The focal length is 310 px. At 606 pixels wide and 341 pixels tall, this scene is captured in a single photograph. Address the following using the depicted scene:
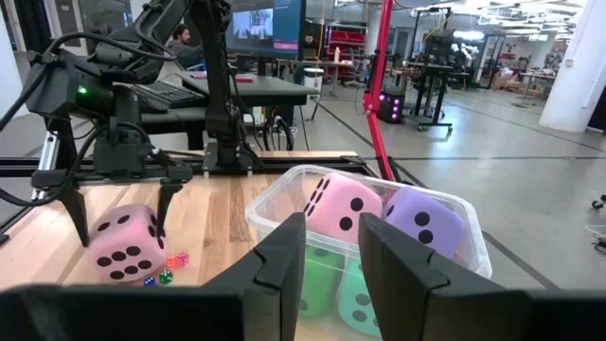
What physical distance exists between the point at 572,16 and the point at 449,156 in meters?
3.824

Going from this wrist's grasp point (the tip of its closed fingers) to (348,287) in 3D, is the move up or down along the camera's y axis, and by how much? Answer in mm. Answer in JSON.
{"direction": "down", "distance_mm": 107}

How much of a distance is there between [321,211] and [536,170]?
13.544ft

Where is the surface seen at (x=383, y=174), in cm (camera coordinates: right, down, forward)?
(15.4, 0.5, 59.0)

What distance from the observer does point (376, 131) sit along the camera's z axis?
621mm

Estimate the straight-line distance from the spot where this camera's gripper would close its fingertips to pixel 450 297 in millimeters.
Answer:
59

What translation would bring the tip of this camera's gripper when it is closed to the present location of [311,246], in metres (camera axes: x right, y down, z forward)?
(-0.003, 0.059, 0.213)

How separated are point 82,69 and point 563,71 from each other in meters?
6.252

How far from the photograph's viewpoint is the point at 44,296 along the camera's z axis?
0.035 m

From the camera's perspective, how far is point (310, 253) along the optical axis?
328mm

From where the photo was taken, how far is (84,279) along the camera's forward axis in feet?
1.392

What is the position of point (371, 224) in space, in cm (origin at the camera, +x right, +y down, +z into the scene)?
(2.1, 1.6, 9.3)

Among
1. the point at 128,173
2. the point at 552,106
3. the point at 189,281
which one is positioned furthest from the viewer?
the point at 552,106

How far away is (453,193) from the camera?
279.8 cm

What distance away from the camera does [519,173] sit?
11.032 ft

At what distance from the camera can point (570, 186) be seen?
10.385 feet

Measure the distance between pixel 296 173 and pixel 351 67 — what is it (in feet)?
18.084

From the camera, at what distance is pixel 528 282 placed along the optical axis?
5.870ft

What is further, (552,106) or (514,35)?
(514,35)

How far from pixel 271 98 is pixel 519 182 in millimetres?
3069

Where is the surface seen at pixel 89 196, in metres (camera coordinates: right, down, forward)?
(-0.441, 0.050, 0.631)

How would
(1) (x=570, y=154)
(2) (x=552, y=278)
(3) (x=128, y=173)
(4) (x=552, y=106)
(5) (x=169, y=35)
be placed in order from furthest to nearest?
(4) (x=552, y=106) > (1) (x=570, y=154) > (2) (x=552, y=278) > (5) (x=169, y=35) > (3) (x=128, y=173)

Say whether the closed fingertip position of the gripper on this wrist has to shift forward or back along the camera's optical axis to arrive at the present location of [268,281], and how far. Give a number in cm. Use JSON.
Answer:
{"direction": "back", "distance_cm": 4.9}

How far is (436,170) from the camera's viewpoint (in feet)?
10.726

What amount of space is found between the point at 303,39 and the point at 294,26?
5.1cm

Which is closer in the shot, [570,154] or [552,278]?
[552,278]

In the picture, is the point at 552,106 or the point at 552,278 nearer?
the point at 552,278
